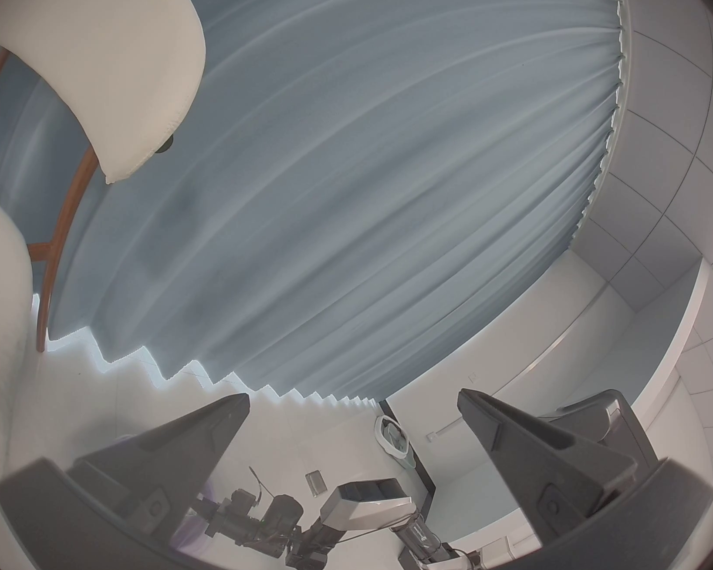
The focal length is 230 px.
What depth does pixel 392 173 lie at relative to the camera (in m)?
0.512

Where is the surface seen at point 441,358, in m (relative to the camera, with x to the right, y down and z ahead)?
(0.877, 0.756, 2.183)

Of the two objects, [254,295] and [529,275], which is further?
[529,275]

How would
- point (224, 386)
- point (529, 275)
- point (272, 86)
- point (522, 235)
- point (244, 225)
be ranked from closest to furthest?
point (272, 86), point (244, 225), point (224, 386), point (522, 235), point (529, 275)

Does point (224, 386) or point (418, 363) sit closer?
point (224, 386)

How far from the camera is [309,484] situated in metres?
0.799

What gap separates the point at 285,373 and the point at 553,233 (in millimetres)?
2025

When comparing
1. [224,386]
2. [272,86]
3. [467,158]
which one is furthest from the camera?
[224,386]

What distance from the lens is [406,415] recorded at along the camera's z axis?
2160 mm

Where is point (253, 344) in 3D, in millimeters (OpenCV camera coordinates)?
(-353, 206, 723)

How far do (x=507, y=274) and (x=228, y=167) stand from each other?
5.500 feet

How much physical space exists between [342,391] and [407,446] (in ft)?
3.177

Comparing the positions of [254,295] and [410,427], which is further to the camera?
[410,427]

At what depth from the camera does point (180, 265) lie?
1.226ft

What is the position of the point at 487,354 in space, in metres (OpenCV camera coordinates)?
(1.362, 0.724, 2.106)

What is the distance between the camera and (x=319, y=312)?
74.0 centimetres

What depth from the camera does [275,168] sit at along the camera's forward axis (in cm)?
35.5

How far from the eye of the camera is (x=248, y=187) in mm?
354

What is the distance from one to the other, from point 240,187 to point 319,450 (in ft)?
4.116

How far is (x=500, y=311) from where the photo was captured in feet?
6.836

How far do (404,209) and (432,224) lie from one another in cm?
10.9

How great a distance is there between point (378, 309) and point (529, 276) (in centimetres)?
177.0

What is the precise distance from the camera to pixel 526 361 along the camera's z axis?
193.0 cm
